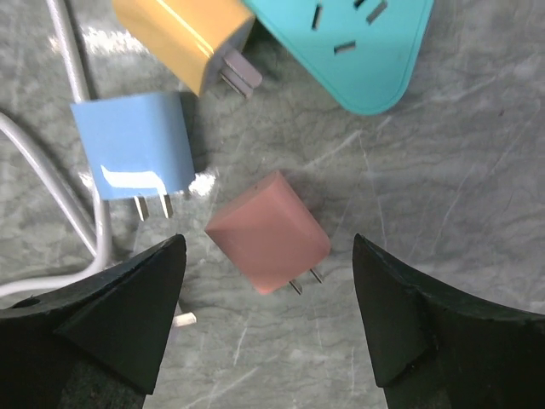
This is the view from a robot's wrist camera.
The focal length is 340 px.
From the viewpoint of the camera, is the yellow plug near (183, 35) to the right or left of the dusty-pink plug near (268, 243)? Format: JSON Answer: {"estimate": "left"}
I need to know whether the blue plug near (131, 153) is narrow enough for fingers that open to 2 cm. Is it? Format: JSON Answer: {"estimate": false}
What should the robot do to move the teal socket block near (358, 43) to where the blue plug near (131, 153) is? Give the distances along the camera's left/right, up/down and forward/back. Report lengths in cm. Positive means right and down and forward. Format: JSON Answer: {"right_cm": -8.8, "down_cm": 3.3, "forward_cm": 2.6}
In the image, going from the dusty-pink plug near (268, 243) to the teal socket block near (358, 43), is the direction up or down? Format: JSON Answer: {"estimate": "up"}
